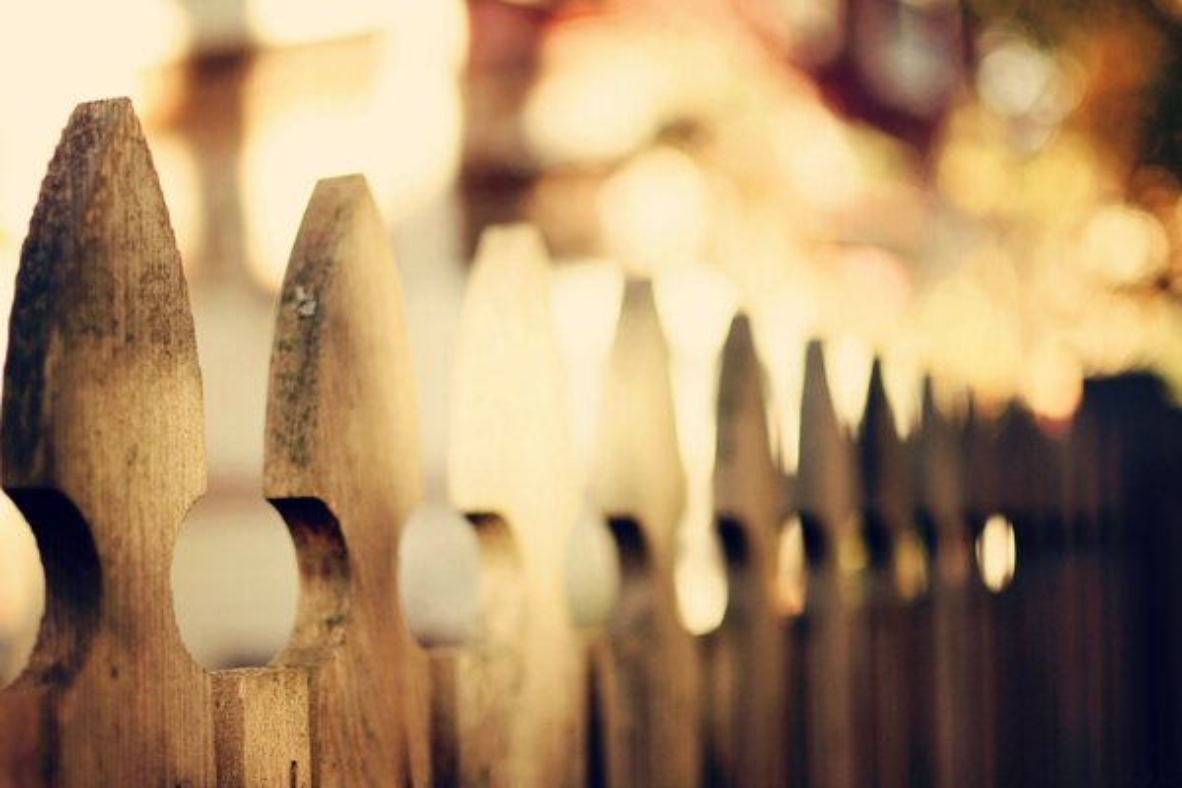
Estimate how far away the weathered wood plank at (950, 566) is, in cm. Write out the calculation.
Edge pixels: (930, 393), (953, 787)
True size ≈ 23.1 cm
Size in the image = √((953 − 930)² + (787 − 393)²) = 395 px
Focal length ≈ 3040 px
Depth = focal length × true size ÷ size in the image = 3040 × 23.1 ÷ 395 = 177.8 cm
